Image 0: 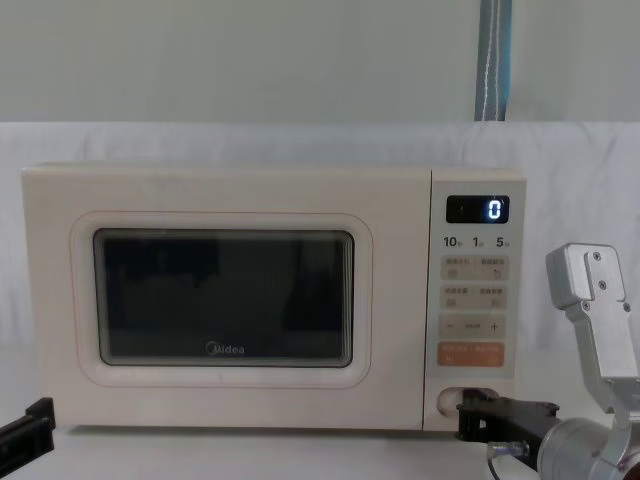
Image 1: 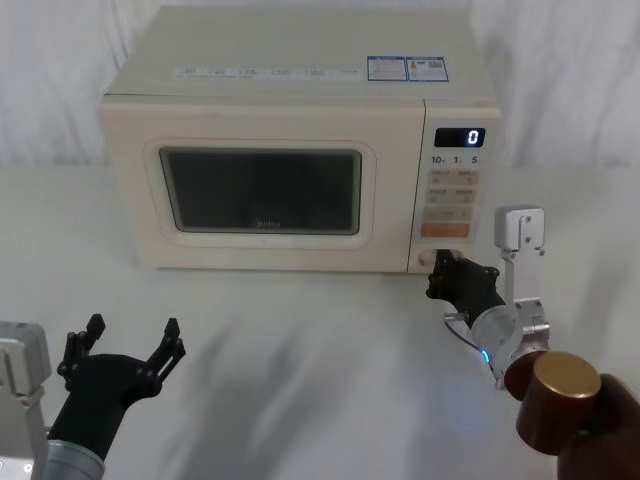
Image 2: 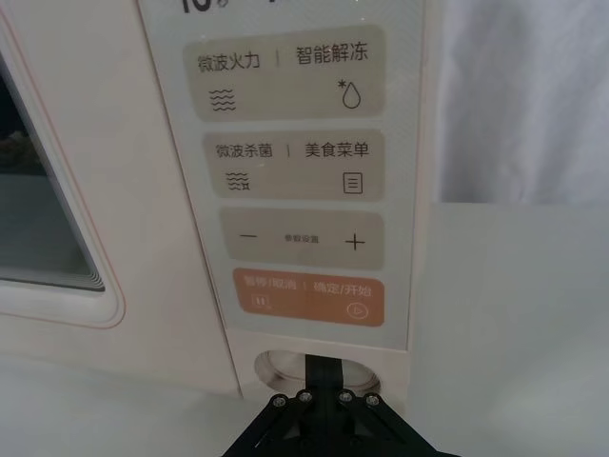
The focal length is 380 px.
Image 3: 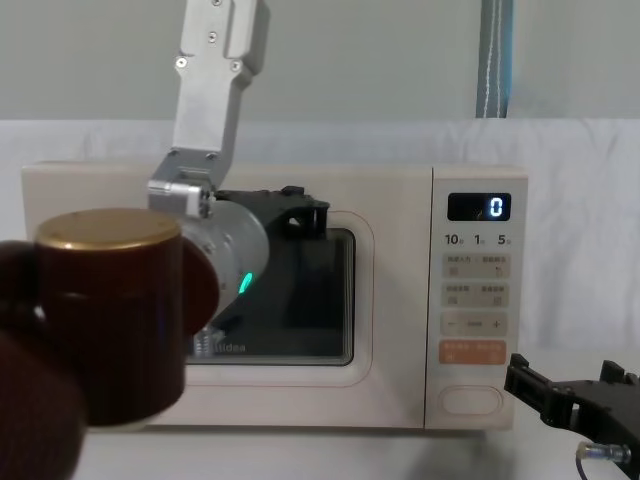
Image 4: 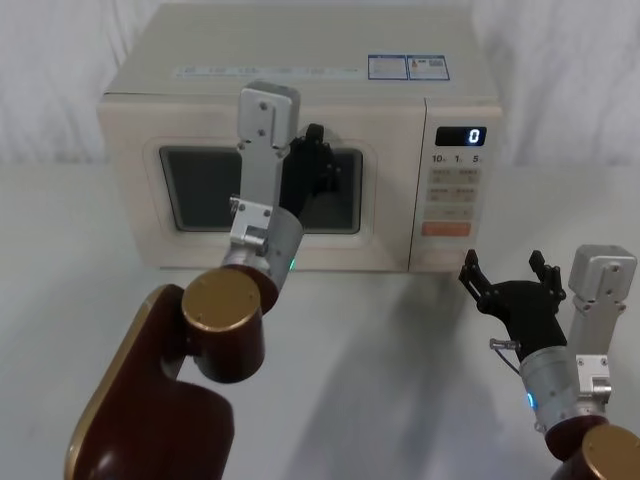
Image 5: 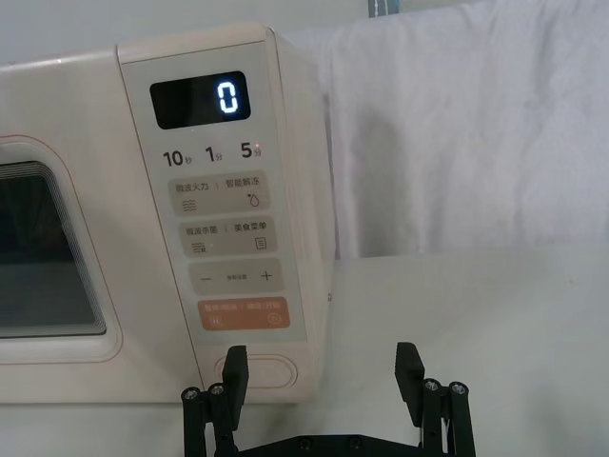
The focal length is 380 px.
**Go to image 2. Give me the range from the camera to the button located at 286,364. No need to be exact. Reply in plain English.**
I'd estimate 175 millimetres.

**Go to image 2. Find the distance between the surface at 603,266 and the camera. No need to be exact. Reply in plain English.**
I'd estimate 279 millimetres.

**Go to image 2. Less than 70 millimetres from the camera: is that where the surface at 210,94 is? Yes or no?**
No.

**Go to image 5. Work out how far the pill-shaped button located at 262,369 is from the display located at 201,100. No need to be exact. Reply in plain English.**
That's roughly 173 millimetres.

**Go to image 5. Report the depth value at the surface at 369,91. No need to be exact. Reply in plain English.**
503 millimetres from the camera.

